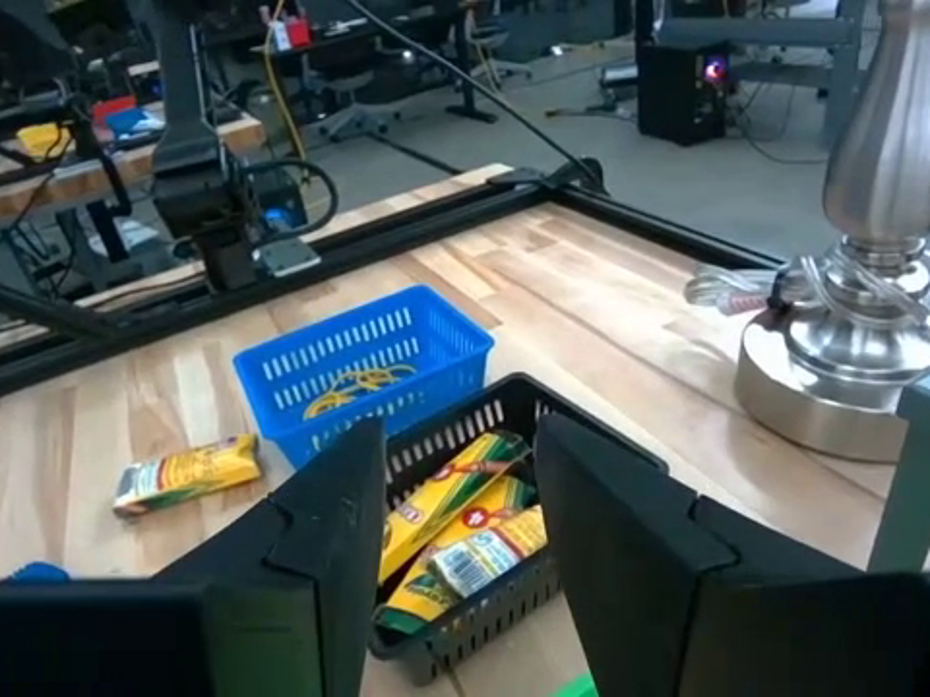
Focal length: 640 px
Input: What left/right and up/down correction puts the yellow packet at pixel (159, 483) dead ahead of the jaws? Reply in plain English.
Output: Needs 17.2 cm left and 16.8 cm down to point at the yellow packet at pixel (159, 483).
Input: Fingertips: closer than 15 cm to the black tray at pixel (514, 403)? Return a boolean.
Output: False
